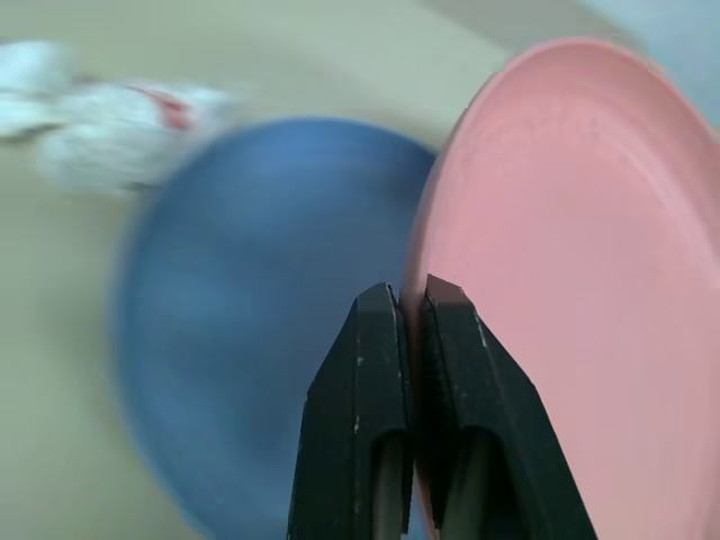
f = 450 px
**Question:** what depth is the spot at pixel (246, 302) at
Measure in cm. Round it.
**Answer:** I'd estimate 18 cm.

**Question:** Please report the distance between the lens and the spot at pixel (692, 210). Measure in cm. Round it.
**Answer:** Roughly 20 cm.

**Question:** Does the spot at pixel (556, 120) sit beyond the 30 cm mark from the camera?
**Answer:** no

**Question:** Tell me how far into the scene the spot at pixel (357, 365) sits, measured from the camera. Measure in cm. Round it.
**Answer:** That's 7 cm.

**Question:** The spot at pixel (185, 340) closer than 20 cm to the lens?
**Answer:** yes

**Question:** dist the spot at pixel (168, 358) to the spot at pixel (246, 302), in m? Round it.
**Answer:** Looks like 0.04 m.

